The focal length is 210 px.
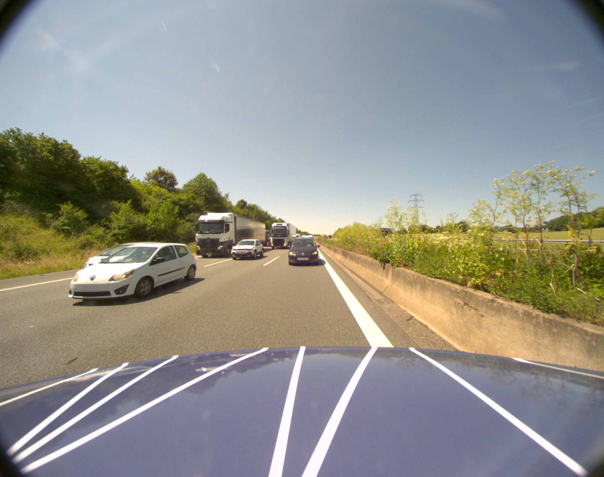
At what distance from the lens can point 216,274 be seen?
10.1 meters

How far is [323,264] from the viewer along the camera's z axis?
531 inches

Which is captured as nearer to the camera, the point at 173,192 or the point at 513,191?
the point at 513,191

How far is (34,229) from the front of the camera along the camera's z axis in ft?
52.3

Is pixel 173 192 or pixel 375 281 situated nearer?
pixel 375 281

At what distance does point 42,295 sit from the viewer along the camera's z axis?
22.3 ft

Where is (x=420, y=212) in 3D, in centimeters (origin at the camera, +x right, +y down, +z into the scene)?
(316, -75, 572)

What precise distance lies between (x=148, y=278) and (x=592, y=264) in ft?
28.2

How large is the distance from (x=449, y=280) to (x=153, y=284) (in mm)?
7231

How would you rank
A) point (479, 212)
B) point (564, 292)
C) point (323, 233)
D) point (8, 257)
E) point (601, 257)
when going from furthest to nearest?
point (323, 233) → point (8, 257) → point (479, 212) → point (564, 292) → point (601, 257)

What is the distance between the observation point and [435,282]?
3676mm

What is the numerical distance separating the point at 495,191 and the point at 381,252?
10.1 ft

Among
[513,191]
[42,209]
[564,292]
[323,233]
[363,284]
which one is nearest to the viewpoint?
[564,292]

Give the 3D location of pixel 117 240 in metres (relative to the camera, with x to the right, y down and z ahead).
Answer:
(-18.42, -0.02, 21.01)

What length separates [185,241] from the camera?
2928 centimetres

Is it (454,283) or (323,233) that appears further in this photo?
(323,233)

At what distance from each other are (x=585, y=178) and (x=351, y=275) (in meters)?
7.71

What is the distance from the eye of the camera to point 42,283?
865 centimetres

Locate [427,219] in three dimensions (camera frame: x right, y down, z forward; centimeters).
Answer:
(316, -53, 539)

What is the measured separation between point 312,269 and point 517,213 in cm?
924

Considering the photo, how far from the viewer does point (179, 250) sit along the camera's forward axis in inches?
305

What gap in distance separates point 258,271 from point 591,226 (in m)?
10.4

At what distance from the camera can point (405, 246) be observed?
16.3 ft
